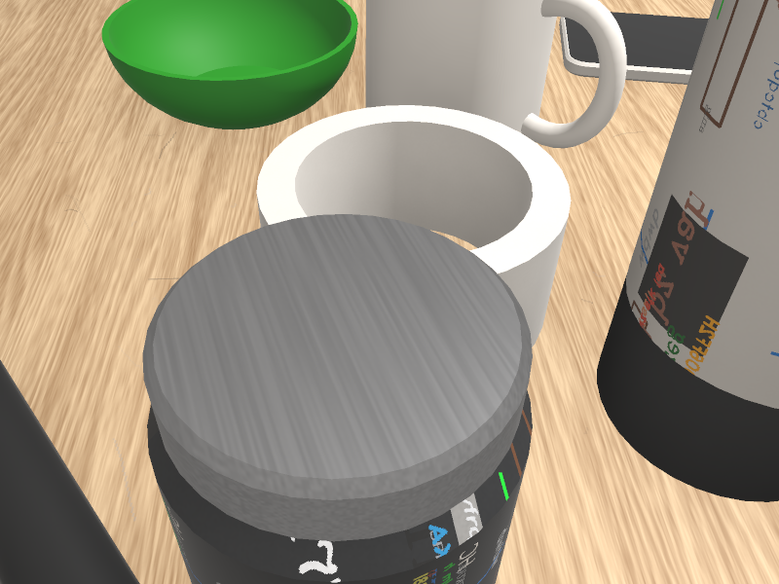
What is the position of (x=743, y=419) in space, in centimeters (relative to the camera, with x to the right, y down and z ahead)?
(9.0, 3.3, 18.7)

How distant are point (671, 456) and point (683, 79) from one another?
25.5cm

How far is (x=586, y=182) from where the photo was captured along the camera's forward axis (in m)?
0.323

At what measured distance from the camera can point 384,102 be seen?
308 mm

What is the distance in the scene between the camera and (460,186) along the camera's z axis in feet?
0.905

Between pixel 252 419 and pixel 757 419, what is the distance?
0.453ft

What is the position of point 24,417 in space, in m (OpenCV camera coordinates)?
(-0.098, 0.034, 0.197)

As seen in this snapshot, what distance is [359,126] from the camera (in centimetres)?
26.0

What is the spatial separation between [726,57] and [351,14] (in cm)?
23.4

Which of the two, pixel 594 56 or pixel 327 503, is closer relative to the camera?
pixel 327 503

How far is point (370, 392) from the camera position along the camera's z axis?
11.0cm

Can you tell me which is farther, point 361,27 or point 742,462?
point 361,27

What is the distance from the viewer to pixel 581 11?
267 mm

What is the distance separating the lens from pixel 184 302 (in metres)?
0.124

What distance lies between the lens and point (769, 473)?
0.197 meters
